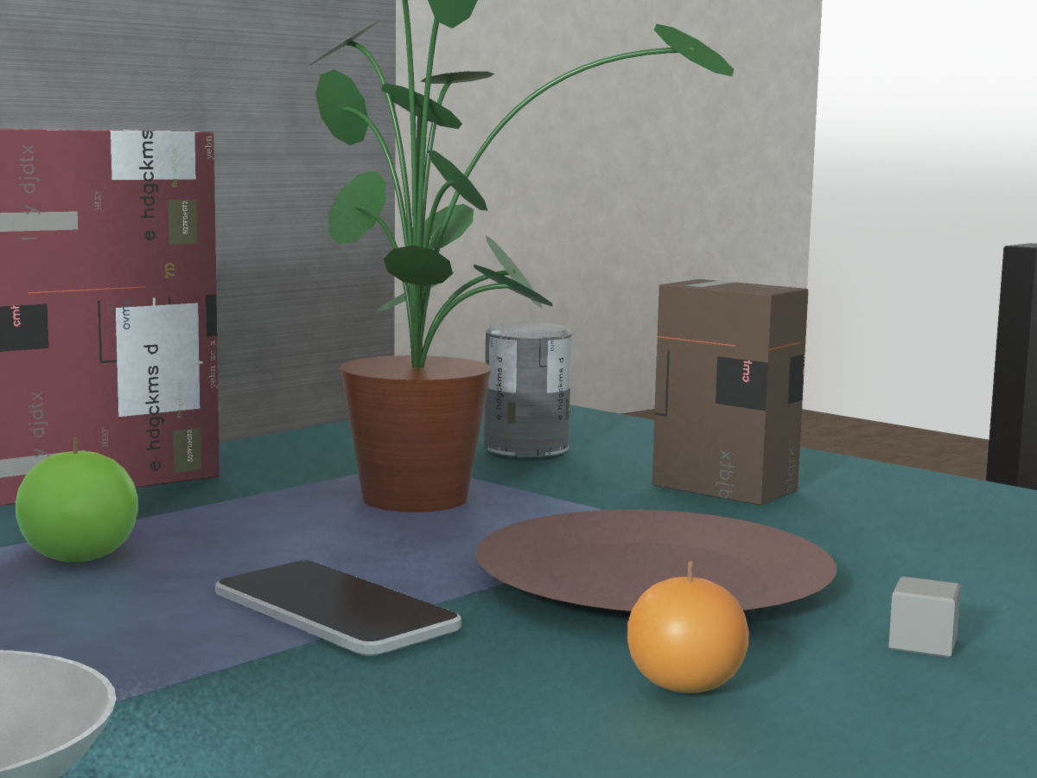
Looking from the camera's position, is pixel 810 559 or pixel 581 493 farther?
pixel 581 493

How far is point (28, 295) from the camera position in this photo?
107.7 centimetres

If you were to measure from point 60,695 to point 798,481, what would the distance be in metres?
0.70

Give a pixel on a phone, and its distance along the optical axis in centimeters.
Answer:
(339, 607), 85.1 centimeters

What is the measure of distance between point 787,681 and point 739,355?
0.40 meters

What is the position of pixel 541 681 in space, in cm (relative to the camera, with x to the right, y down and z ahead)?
(1.2, 15.0, 76.7)

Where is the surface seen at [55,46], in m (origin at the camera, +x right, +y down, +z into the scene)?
(-0.420, -0.311, 1.352)

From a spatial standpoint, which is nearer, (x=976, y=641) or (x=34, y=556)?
(x=976, y=641)

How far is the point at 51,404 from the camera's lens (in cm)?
109.9

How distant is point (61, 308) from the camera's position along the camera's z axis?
1.09 metres

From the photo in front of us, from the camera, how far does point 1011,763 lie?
67.8cm

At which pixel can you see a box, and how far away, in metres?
[729, 389], 1.135 metres

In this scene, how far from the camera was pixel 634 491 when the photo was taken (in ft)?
3.83

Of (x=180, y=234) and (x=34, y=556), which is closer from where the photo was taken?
(x=34, y=556)

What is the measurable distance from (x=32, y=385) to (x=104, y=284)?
90 mm

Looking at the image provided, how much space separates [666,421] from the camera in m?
1.17

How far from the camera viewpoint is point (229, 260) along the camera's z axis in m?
1.53

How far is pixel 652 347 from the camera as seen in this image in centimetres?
583.8

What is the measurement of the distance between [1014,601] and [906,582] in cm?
11.8
